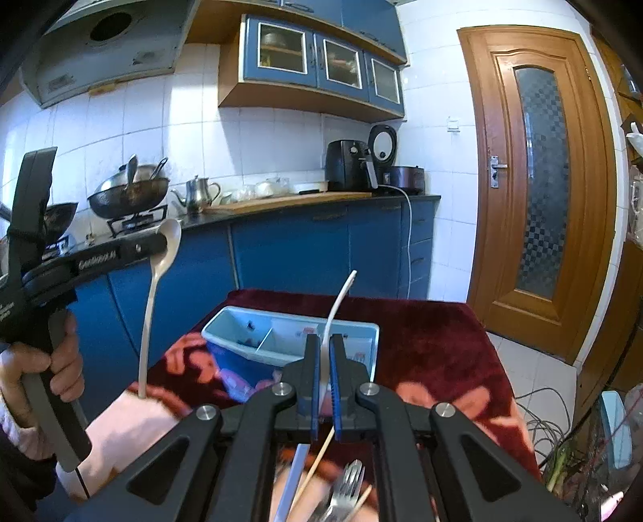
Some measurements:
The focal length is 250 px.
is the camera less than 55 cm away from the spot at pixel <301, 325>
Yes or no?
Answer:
yes
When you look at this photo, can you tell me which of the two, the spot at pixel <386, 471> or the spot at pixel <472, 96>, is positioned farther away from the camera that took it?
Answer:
spot at pixel <472, 96>
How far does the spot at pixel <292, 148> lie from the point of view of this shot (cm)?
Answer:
122.8
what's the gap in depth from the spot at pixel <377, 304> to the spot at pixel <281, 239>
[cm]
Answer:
26.0
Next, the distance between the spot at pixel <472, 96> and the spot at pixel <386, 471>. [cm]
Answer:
159.6
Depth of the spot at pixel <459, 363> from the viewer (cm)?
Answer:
32.1
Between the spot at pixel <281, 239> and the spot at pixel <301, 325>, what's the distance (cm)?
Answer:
54.5
